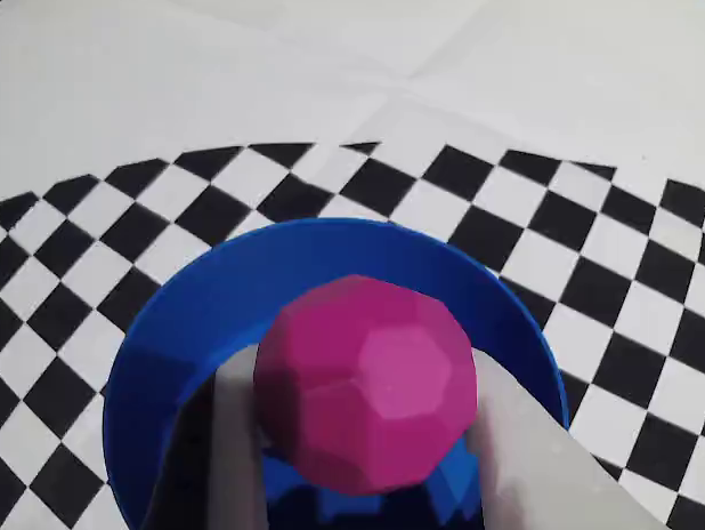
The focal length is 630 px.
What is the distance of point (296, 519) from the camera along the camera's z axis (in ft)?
0.488

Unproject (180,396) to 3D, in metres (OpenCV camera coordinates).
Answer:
(-0.049, 0.037, 0.167)

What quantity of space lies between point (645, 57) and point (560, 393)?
0.210 metres

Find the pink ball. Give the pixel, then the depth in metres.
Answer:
(365, 385), 0.087 metres

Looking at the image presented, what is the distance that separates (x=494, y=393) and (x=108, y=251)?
149 millimetres

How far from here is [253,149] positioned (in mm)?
225

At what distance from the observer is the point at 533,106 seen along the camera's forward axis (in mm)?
237

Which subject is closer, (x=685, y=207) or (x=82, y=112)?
(x=685, y=207)

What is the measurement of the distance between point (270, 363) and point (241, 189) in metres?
0.125

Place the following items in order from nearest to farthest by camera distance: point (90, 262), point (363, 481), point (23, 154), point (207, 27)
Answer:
point (363, 481) < point (90, 262) < point (23, 154) < point (207, 27)

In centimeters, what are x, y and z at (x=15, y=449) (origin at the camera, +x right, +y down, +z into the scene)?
(-10.7, 5.7, 15.7)

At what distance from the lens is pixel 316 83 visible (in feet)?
0.809

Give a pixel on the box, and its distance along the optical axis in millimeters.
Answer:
[201, 300], 158 millimeters

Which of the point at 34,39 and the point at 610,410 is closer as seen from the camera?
the point at 610,410

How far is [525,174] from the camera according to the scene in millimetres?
215

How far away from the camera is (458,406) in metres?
0.093

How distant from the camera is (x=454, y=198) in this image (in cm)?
20.9

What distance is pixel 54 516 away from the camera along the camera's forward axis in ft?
0.480

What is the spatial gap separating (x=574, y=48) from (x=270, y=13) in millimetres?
147
